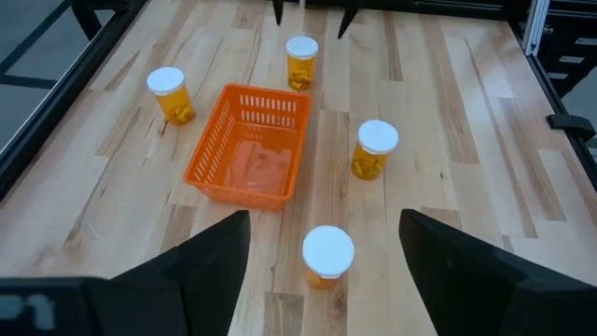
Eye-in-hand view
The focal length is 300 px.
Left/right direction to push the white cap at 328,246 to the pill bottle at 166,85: left.
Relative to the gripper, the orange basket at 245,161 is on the left.
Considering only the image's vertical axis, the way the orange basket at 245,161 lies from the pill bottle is down.
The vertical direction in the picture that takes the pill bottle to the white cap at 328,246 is down.
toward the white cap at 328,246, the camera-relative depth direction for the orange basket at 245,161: closer
